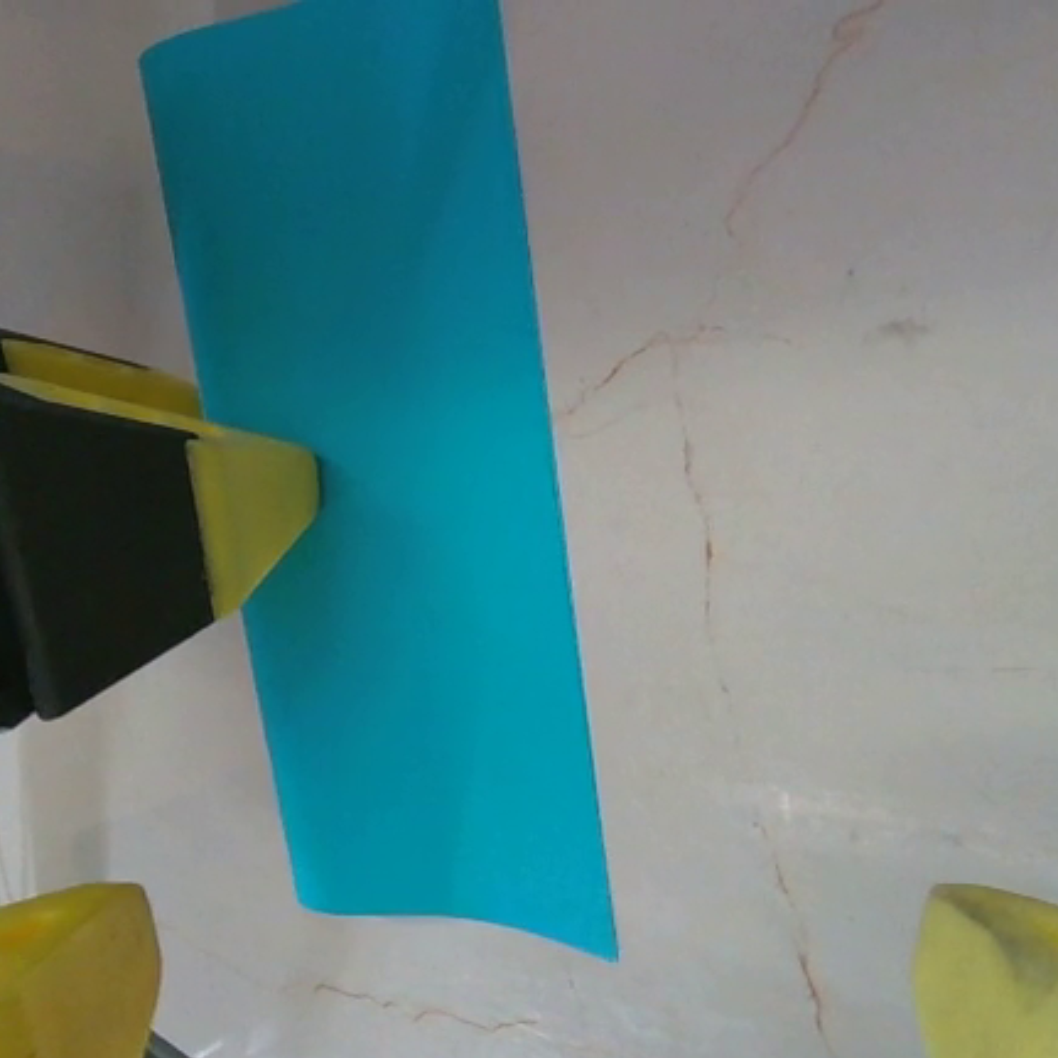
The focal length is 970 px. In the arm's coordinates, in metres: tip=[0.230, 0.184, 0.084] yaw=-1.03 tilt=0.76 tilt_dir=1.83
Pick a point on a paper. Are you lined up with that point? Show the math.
Paper: at (396, 467)
Where the gripper would land, going straight down: (861, 717)
Gap right in the image ≈ -0.105 m
Gap up in the image ≈ 0.028 m
Image right, in the arm's axes = (cos(yaw), sin(yaw)) = (cos(-1.03), sin(-1.03)) = (0.515, -0.857)
Image up, in the arm's axes = (-sin(yaw), cos(yaw)) = (0.857, 0.515)
Move = gap right × image right + gap up × image up = -0.105 × (0.515, -0.857) + 0.028 × (0.857, 0.515) = (-0.030, 0.104) m
Goal = tip + move = (0.230, 0.184) + (-0.030, 0.104) = (0.200, 0.288) m
Length of the move = √((-0.030)² + 0.104²) = 0.108 m
Lined up (within 0.02 m)? 0.108 ≥ 0.02, so no
